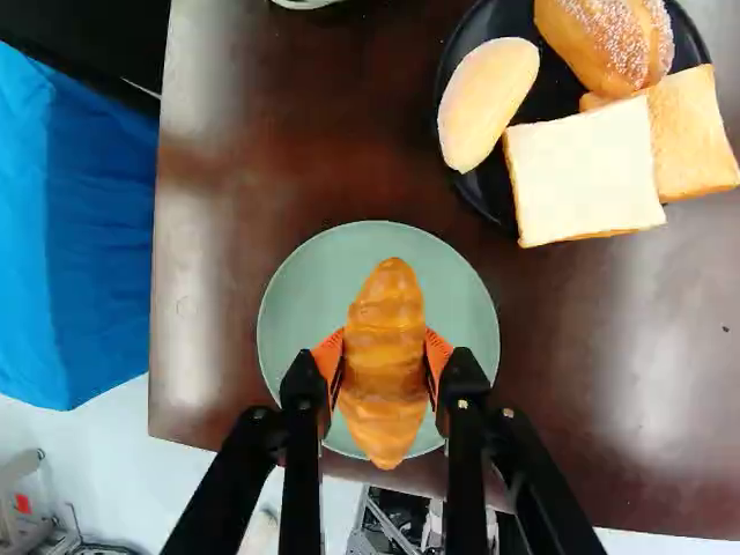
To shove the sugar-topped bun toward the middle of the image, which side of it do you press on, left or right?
right
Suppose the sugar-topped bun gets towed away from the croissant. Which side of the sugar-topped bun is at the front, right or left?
right
